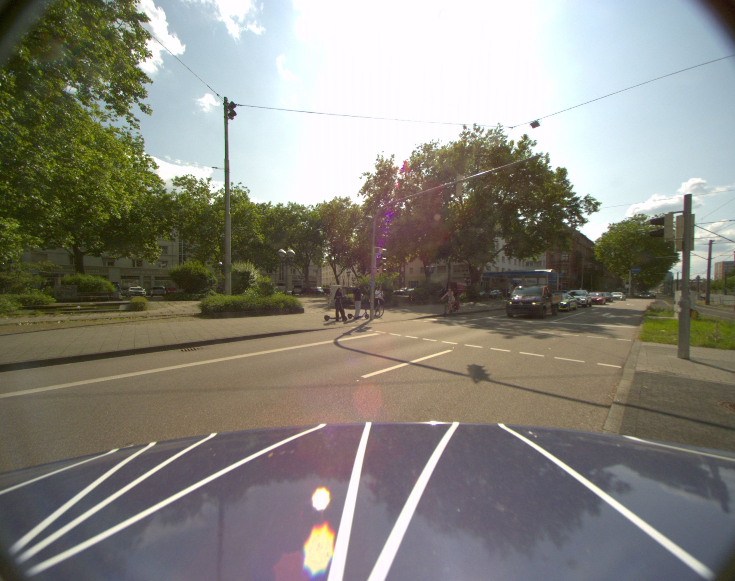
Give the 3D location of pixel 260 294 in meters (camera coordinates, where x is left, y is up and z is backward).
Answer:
(6.11, -0.05, -14.55)

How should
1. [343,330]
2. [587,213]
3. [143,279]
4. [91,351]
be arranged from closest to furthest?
[91,351] < [343,330] < [587,213] < [143,279]

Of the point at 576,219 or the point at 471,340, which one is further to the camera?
the point at 576,219

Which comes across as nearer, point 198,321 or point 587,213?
point 198,321

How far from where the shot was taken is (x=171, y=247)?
5261cm

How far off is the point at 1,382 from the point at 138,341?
287 centimetres

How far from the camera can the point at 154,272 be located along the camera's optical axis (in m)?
50.9

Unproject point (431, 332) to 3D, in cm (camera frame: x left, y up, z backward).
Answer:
(-249, -156, -1034)

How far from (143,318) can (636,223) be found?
303ft

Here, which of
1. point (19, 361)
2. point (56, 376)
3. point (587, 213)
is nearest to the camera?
point (56, 376)

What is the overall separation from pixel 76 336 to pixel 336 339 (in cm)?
804

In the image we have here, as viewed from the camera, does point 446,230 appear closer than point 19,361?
No

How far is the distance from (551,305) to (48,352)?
2068cm

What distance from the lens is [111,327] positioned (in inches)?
382

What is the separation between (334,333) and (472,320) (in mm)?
8693

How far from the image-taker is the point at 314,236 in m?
52.4

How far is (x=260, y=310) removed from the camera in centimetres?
1318

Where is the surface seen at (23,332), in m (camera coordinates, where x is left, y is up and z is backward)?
(11.51, -1.31, -8.60)

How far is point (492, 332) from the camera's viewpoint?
33.6 ft

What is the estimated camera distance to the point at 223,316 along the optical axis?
39.2 feet

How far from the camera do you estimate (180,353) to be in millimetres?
6989

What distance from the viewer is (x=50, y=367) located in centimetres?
548

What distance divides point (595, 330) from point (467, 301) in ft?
58.8
